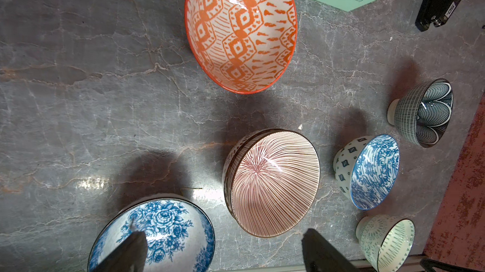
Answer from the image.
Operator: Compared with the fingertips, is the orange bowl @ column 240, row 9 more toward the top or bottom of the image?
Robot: Top
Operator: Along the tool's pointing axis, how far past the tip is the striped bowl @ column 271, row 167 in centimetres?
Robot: 13.7
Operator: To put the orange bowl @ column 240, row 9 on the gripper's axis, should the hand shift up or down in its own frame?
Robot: up
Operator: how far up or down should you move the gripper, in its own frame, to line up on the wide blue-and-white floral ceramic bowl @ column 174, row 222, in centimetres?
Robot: down: 10.5
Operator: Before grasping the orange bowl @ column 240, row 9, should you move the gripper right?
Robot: Yes
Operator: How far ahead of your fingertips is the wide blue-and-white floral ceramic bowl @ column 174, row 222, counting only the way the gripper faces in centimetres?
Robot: 9.4
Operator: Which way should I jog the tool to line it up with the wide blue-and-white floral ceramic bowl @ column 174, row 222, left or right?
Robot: left
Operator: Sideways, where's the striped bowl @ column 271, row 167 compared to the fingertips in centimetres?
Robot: right: 6.4
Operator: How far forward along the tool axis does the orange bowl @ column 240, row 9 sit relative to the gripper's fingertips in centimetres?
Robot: 18.2
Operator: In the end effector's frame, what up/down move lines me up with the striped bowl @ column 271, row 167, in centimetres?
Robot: down: 5.8
